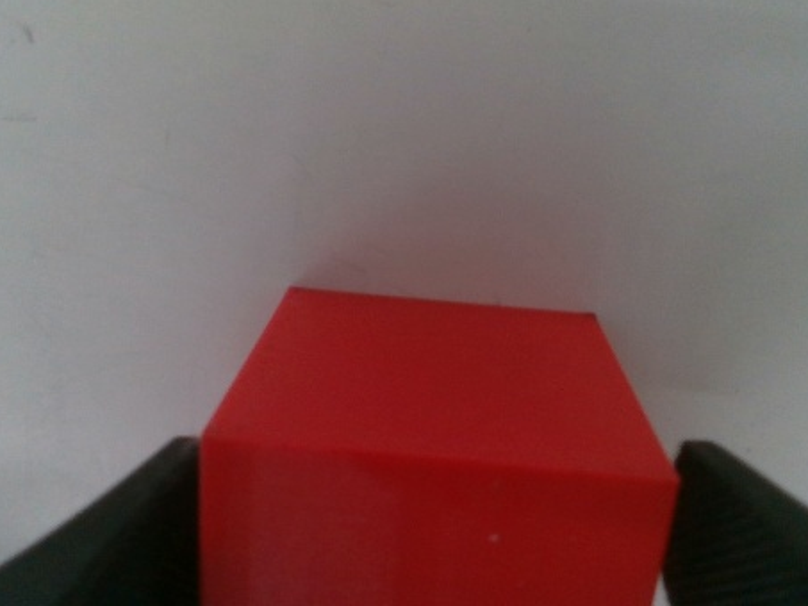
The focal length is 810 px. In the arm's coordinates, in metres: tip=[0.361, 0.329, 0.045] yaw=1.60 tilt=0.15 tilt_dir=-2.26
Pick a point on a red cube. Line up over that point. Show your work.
Red cube: at (437, 446)
Where the gripper would land: (437, 499)
Error right in the image: about 0.002 m
Error up in the image: about 0.020 m
Image right, in the arm's axes = (cos(yaw), sin(yaw)) = (cos(1.60), sin(1.60)) = (-0.029, 1.000)
Image up, in the arm's axes = (-sin(yaw), cos(yaw)) = (-1.000, -0.029)
Move = error right * image right + error up * image up = 0.002 * (-0.029, 1.000) + 0.020 * (-1.000, -0.029) = (-0.020, 0.001) m
Goal = tip + move = (0.361, 0.329) + (-0.020, 0.001) = (0.341, 0.330) m
Length of the move = sqrt((-0.020)^2 + 0.001^2) = 0.02002 m
Lined up to begin with (within 0.02 m)? 0.02002 >= 0.02, so no
